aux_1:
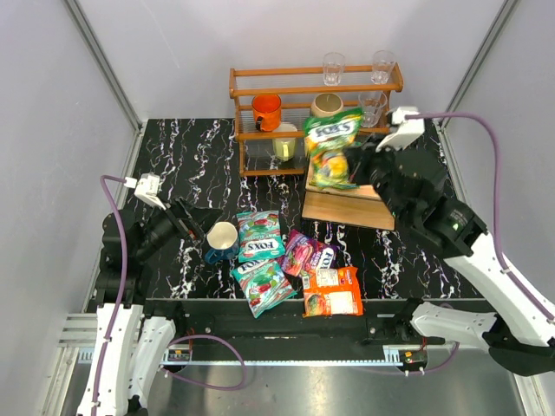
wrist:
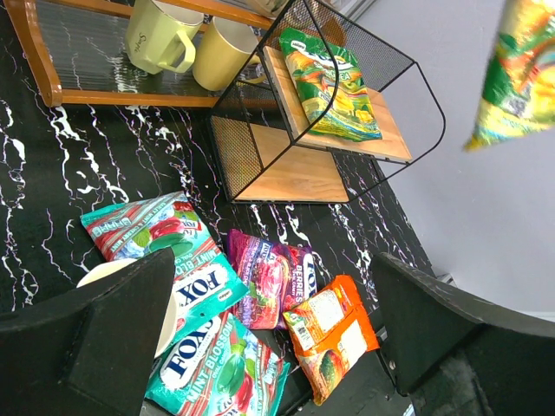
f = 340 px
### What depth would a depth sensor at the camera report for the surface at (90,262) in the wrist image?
36.0 cm

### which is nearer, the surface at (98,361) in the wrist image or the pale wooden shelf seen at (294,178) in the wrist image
The surface at (98,361) in the wrist image

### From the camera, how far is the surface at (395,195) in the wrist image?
86.9 cm

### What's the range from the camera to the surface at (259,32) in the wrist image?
55.4 cm

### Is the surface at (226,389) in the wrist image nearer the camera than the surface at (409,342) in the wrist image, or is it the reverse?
The surface at (409,342) in the wrist image

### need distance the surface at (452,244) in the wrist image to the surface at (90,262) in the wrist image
80.1 cm

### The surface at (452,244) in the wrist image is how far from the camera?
84.2 cm

